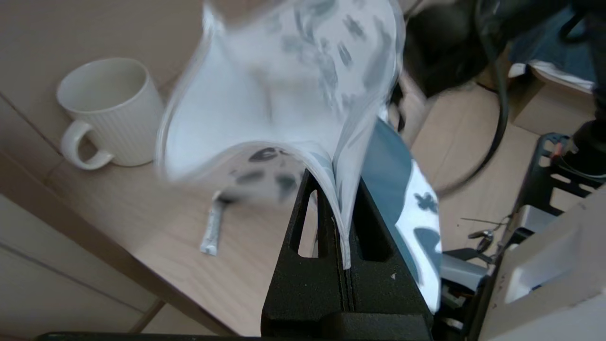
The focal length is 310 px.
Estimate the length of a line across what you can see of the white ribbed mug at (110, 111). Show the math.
True size ~ 12.5 cm
Edge pixels: (106, 59), (114, 163)
Apparent size = sqrt((114 - 106)**2 + (163 - 59)**2) = 104 px
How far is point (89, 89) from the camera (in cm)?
37.2
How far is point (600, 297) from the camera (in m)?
0.260
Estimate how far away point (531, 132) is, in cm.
141.1
